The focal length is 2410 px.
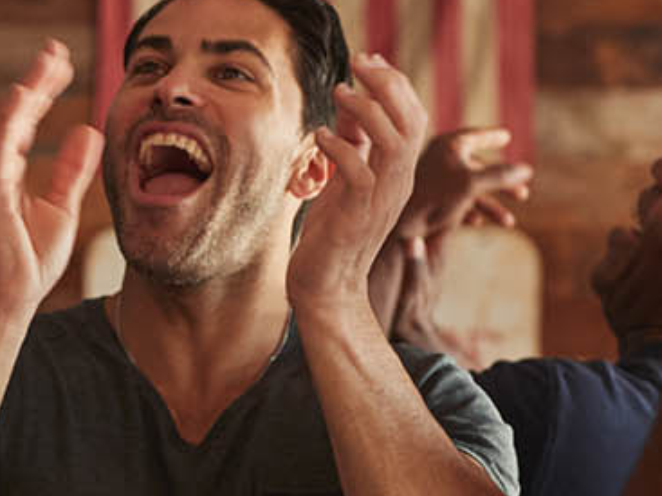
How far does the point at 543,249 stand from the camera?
476 cm

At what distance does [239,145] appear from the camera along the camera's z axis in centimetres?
227

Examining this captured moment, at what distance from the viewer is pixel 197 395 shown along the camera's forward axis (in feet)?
7.36

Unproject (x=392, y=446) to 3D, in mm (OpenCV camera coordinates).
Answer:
(48, 162, 2000)

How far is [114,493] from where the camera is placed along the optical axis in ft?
7.02

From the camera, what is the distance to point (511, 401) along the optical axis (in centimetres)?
258

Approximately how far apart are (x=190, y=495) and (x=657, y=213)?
0.73 meters

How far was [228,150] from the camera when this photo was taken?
2.26 m

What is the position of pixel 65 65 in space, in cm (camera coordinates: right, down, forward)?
(-24, -17, 219)

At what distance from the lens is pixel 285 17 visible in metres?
2.36

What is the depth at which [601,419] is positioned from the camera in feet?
8.33

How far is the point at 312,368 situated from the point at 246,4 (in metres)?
0.45

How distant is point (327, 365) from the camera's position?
203cm

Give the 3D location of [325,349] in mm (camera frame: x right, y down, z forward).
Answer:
(-6, 84, 2035)
